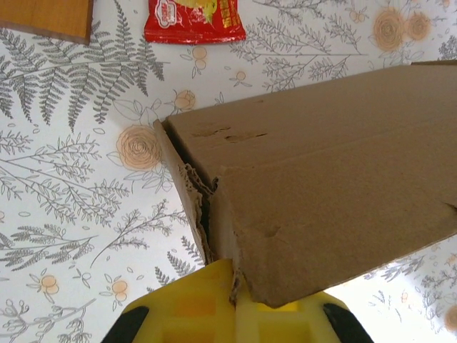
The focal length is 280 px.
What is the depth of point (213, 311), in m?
0.067
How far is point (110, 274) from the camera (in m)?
0.250
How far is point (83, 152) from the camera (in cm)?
23.2
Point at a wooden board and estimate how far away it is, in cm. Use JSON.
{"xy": [46, 17], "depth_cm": 19.9}
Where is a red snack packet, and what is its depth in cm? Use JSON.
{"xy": [194, 20], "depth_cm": 23.2}
